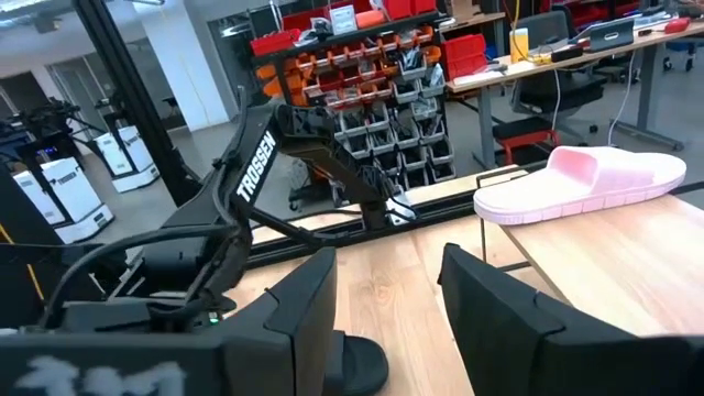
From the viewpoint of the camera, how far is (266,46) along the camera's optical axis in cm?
244.2

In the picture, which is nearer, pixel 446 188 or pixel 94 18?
pixel 94 18

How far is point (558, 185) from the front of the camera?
456mm

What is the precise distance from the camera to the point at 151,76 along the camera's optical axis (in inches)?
203.65

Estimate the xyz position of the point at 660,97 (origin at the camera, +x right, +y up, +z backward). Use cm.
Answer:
(272.4, 91.1, -312.5)

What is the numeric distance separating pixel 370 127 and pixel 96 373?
2.306m

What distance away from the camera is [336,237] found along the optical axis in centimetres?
77.2

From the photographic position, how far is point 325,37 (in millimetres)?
2132

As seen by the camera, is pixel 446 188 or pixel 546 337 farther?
pixel 446 188

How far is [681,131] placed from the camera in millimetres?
2552

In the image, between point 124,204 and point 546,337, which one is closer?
point 546,337

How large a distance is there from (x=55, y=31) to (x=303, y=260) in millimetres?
5387

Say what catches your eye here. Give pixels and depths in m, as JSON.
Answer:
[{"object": "pink slide", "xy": [583, 182], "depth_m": 0.434}, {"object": "shelf", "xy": [616, 264], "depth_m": 0.351}]

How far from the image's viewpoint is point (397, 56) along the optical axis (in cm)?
216.3

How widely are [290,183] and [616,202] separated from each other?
2946 millimetres

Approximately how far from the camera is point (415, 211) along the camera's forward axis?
2.576 feet

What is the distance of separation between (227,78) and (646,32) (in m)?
4.903

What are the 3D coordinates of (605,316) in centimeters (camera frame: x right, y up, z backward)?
(21.7, -10.0, -30.4)
